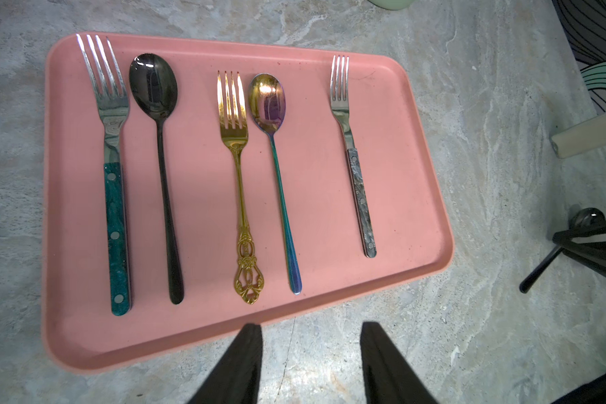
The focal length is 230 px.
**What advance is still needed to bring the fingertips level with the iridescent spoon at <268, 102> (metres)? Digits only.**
0.187

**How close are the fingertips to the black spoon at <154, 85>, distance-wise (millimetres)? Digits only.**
237

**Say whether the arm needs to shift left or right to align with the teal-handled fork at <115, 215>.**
left

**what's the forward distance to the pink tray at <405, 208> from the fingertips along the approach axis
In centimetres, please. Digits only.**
18.2

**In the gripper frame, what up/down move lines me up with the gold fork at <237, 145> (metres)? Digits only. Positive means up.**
0.032

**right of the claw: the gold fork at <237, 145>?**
nope

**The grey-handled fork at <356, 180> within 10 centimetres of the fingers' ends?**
nope

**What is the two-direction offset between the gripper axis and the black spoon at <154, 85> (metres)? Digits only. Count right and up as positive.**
[-0.145, 0.083]

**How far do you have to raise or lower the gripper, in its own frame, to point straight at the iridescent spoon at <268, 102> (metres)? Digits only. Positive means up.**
0.068

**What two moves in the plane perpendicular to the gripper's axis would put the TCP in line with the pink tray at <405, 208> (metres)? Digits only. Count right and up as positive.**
[0.114, -0.044]

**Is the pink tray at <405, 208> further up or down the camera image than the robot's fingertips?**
up

